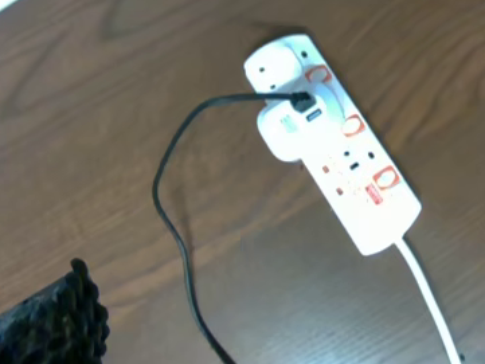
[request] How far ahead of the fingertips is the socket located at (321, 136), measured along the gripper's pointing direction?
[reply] ~250 mm
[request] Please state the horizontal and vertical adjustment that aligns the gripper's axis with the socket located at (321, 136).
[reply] Right: 15 mm, down: 76 mm
